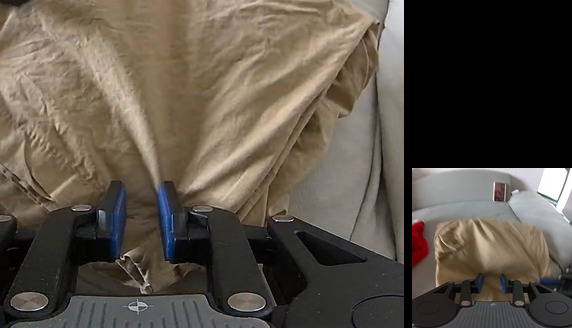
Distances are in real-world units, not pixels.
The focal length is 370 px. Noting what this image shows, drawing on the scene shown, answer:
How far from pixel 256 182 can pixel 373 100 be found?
169 mm

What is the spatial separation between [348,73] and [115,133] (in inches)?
4.44

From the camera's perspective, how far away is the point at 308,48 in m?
0.159

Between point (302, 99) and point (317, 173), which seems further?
point (317, 173)

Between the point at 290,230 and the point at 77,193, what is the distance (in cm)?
8.5

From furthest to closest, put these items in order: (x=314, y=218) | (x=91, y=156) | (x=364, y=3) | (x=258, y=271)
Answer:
(x=364, y=3) > (x=314, y=218) > (x=91, y=156) > (x=258, y=271)

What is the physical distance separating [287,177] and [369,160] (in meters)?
0.102

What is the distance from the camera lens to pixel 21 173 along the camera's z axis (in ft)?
0.445

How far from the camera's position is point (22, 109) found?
0.471 feet

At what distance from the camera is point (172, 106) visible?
0.152m

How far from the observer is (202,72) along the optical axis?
6.18 inches

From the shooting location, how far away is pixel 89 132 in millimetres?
146

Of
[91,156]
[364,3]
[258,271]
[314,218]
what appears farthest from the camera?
[364,3]

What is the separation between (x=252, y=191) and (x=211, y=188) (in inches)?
0.63

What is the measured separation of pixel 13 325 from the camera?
51 mm

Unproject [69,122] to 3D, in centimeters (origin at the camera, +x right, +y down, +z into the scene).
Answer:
(-5.5, -1.7, 14.5)

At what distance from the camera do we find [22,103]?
14.4cm

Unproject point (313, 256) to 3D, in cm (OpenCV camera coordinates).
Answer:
(2.5, 2.1, 7.7)

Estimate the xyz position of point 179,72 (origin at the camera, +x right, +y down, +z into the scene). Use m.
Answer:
(-0.010, -0.040, 0.156)

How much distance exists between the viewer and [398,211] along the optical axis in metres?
0.199

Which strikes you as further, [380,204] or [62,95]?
[380,204]

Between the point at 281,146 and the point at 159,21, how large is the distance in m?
0.079
